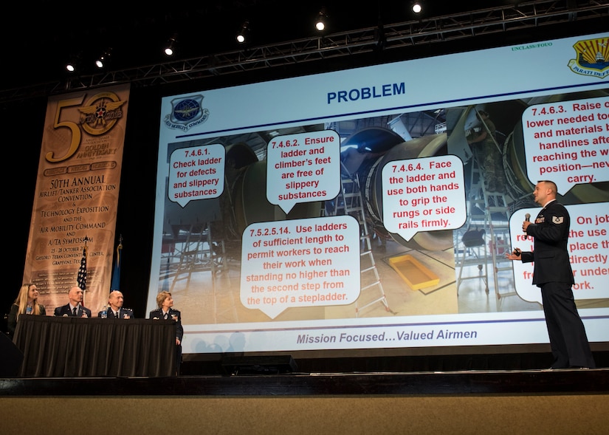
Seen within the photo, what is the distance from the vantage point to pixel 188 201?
6336 mm

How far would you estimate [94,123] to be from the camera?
23.5ft

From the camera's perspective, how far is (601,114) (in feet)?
17.3

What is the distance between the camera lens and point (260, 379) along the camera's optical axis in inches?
76.7

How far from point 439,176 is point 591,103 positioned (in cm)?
150

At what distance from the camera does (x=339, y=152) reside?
593 cm

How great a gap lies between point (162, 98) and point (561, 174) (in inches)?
173

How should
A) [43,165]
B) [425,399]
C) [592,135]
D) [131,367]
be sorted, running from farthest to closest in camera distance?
[43,165], [592,135], [131,367], [425,399]

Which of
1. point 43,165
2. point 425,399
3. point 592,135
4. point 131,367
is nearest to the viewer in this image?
point 425,399

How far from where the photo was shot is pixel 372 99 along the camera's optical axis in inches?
236

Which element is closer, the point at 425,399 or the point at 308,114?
the point at 425,399

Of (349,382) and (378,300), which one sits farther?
(378,300)

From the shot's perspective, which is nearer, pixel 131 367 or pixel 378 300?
pixel 131 367

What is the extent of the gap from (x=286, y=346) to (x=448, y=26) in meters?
3.62

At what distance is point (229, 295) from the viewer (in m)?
5.93

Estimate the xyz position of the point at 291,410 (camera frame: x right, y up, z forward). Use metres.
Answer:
(-0.04, -0.60, 1.83)

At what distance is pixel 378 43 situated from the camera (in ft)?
20.1

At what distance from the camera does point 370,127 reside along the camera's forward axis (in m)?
5.92

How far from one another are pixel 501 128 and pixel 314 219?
6.48 ft

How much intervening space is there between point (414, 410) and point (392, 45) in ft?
17.8

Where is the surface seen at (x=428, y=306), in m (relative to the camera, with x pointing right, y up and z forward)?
(1.12, -0.81, 5.32)

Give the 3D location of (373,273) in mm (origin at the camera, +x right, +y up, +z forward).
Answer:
(646, -528, 5547)

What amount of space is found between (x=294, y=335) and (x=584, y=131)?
3248 millimetres
